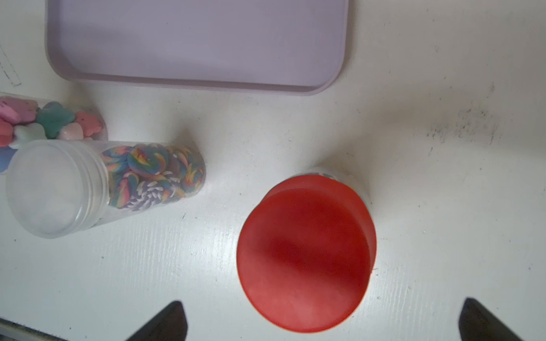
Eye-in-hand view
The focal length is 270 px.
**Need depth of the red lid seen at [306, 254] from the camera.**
0.125 m from the camera.

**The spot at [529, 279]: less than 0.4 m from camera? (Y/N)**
Y

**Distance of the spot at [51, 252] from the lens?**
The depth is 0.350 m.

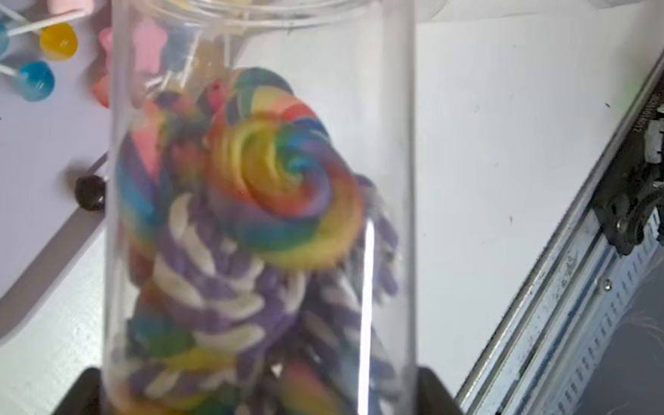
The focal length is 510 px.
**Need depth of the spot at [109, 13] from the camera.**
0.195 m from the camera.

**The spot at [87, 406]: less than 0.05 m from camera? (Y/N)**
N

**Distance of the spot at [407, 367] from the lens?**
The depth is 0.083 m.

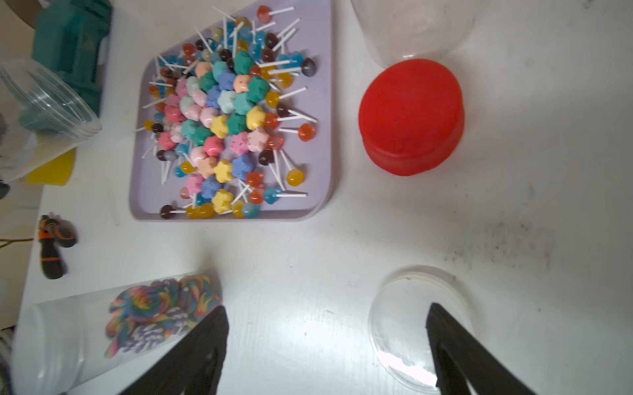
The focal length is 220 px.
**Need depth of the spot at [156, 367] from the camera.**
0.065 m from the camera.

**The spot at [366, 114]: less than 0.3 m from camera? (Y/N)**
Y

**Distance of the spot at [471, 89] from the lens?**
The depth is 0.155 m.

